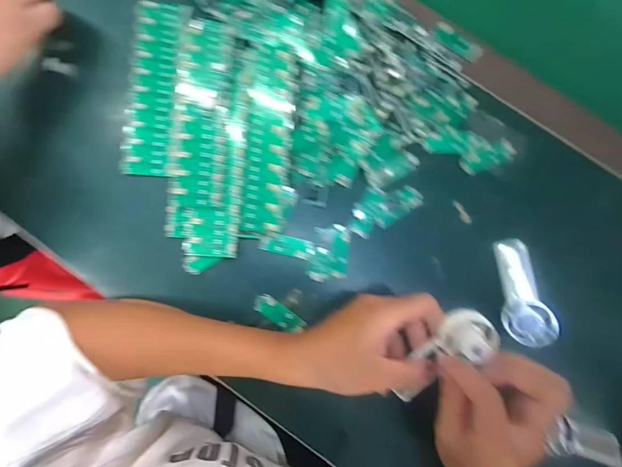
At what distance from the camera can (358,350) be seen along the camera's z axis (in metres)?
0.280

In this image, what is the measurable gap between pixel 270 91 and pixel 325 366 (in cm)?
25.7

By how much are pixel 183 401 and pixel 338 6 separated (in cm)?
46.8

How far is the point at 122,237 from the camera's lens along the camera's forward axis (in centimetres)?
38.9

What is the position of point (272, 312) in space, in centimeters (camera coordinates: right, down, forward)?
(-3.9, 7.7, 35.5)

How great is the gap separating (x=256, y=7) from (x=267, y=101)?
4.28 inches

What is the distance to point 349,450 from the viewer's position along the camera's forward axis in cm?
36.6

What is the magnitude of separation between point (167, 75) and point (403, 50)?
24.3 centimetres

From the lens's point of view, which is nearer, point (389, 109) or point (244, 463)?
point (244, 463)

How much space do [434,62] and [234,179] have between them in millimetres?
237

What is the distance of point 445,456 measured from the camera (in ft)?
0.945

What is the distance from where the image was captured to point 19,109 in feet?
1.216

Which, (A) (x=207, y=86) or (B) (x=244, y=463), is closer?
(B) (x=244, y=463)

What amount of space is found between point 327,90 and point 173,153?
0.167 m

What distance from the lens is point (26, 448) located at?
0.213 meters

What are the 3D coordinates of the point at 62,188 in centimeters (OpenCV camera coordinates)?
(-27.5, -4.9, 37.6)

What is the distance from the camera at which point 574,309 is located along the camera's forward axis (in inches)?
18.42

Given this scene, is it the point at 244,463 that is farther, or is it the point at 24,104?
the point at 24,104

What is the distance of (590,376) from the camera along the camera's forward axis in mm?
485

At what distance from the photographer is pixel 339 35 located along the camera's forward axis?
0.369 meters

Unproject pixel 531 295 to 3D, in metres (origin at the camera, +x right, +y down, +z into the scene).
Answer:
(0.204, 0.058, 0.360)
